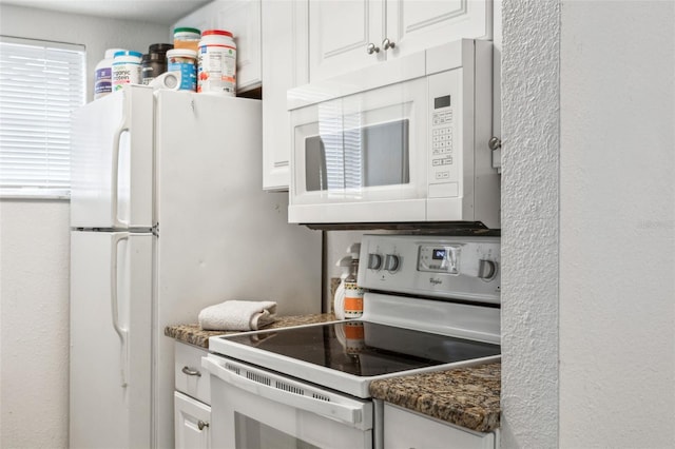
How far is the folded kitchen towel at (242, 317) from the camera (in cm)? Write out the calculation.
Edges: (198, 315), (275, 316)
Actual size: about 24.8 cm
Apparent size = sqrt((275 - 198)^2 + (316 - 315)^2) = 77 px
Focal length: about 740 px
Depth = focal length * actual size / apparent size = 740 * 24.8 / 77 = 238.3 cm
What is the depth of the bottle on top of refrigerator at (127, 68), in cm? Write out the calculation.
Edges: (119, 51), (118, 90)
Actual size: about 15.1 cm
Apparent size = sqrt((119 - 118)^2 + (90 - 51)^2) = 39 px
Depth = focal length * actual size / apparent size = 740 * 15.1 / 39 = 286.5 cm
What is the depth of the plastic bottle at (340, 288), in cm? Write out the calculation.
Edges: (346, 253), (338, 319)
Actual size: about 22.6 cm
Apparent size = sqrt((346 - 338)^2 + (319 - 253)^2) = 66 px
Depth = focal length * actual size / apparent size = 740 * 22.6 / 66 = 253.4 cm
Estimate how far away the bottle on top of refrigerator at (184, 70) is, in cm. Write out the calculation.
Edges: (181, 49), (181, 90)
Actual size: about 15.2 cm
Apparent size = 90 - 49 = 41 px
Depth = focal length * actual size / apparent size = 740 * 15.2 / 41 = 274.3 cm
